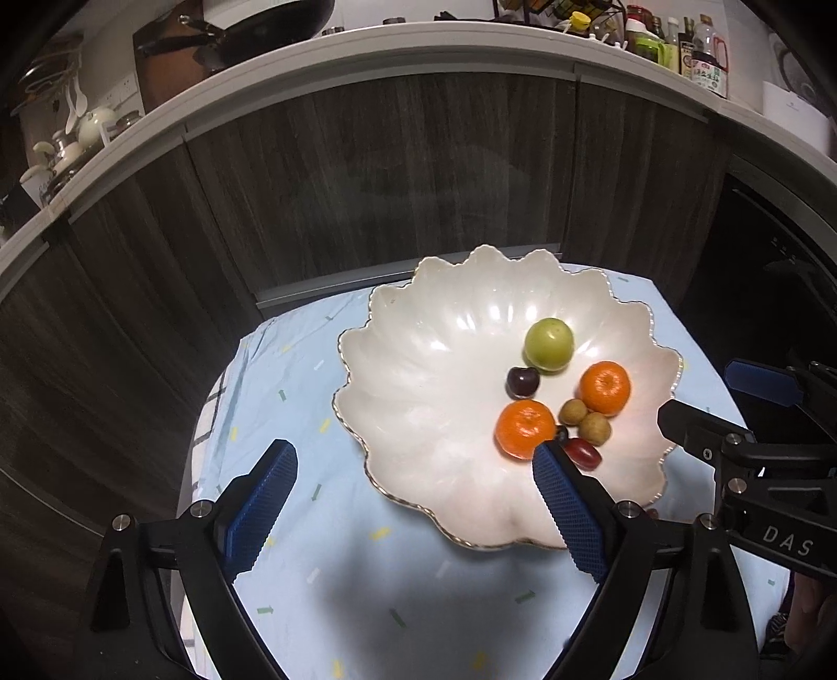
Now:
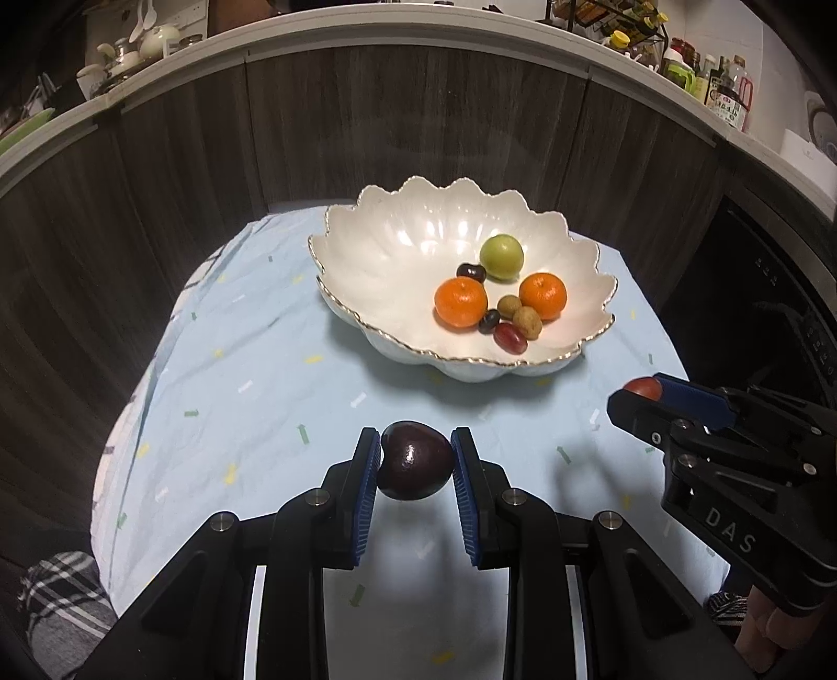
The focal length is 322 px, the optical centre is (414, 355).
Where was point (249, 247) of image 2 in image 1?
[252, 381]
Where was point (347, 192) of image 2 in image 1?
[339, 264]
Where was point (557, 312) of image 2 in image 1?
[623, 405]
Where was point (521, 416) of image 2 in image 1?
hidden
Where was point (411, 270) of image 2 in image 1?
[452, 383]
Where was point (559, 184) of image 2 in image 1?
[566, 206]
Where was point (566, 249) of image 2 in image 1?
[613, 315]
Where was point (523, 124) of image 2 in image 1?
[519, 149]
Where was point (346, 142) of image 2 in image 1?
[324, 210]
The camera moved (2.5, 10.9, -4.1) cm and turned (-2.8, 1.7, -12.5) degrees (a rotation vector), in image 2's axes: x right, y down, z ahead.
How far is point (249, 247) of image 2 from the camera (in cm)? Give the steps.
In image 1: (252, 381)
Lens distortion: too large to triangulate
Estimated depth: about 35.4 cm
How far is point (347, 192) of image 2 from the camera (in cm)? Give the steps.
In image 1: (339, 264)
Lens distortion: too large to triangulate
Estimated depth: about 55.1 cm
